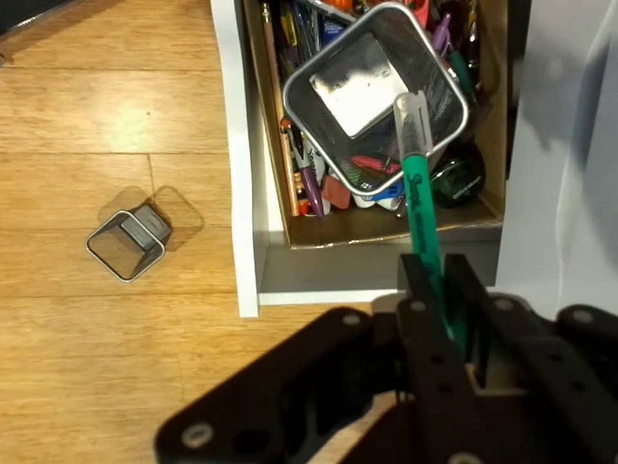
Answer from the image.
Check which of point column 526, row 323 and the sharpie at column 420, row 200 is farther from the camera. The sharpie at column 420, row 200.
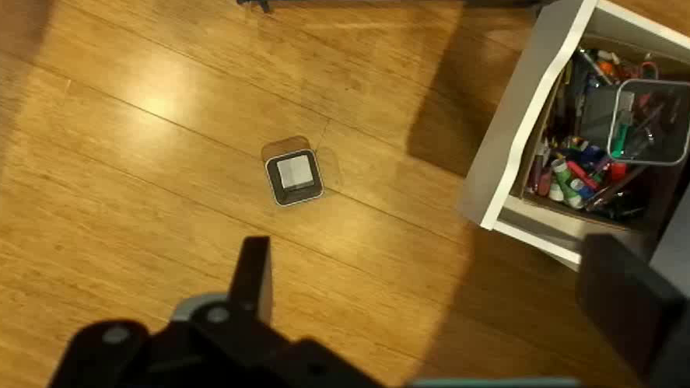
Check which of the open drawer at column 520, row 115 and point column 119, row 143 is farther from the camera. Point column 119, row 143.
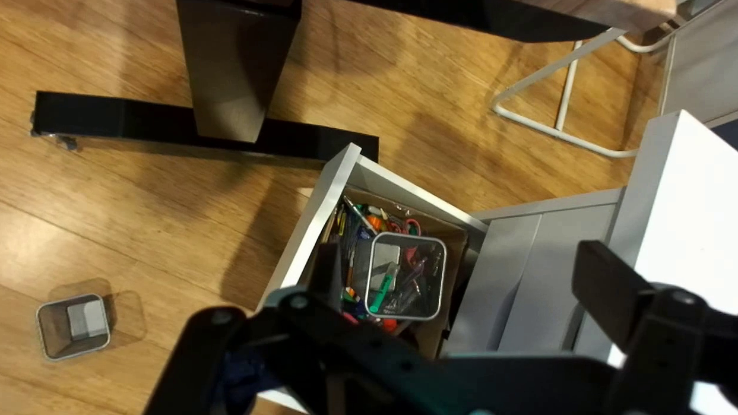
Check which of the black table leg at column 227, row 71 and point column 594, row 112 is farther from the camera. Point column 594, row 112.
